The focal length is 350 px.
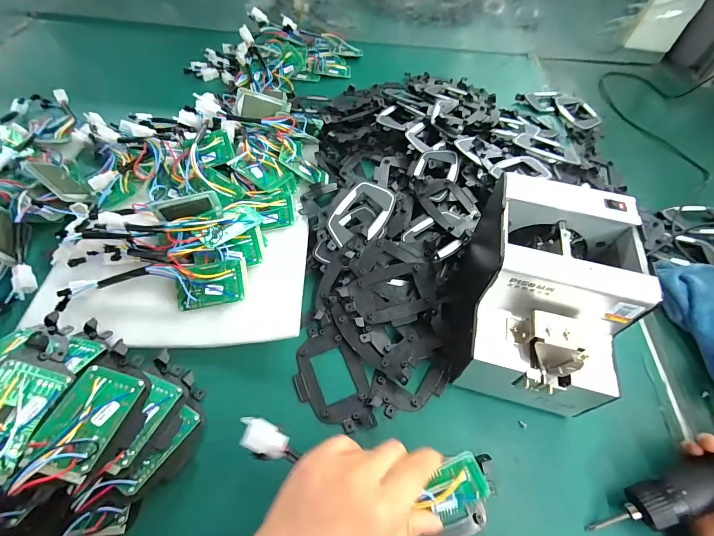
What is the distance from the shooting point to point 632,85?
768mm

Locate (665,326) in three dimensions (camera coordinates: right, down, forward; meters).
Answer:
(0.375, 0.071, 0.431)

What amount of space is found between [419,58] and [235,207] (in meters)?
0.651

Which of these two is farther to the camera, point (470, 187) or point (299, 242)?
point (470, 187)

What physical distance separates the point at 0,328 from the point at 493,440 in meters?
0.537

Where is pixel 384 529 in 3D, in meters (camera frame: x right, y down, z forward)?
(0.016, 0.153, 0.207)

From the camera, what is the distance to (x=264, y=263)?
429 mm

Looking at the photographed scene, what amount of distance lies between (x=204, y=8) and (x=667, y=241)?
112.6 centimetres

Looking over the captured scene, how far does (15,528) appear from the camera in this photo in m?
0.265

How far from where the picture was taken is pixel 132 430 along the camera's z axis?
29.8cm

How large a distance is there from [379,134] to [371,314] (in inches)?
13.81

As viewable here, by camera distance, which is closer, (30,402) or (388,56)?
(30,402)

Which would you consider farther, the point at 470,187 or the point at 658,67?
the point at 658,67

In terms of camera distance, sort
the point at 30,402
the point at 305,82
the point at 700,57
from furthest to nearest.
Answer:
the point at 700,57 → the point at 305,82 → the point at 30,402

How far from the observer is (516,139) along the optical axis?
55.5 centimetres

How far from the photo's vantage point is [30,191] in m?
0.448

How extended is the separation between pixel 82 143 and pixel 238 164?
274 millimetres

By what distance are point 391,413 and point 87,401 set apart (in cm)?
26.7

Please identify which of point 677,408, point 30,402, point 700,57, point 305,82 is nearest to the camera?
point 30,402

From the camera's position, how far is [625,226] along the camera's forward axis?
1.080ft

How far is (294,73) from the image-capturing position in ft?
2.327

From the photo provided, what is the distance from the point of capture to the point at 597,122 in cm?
65.1

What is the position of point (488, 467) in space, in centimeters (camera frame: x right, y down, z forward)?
(12.1, 18.3, 32.5)
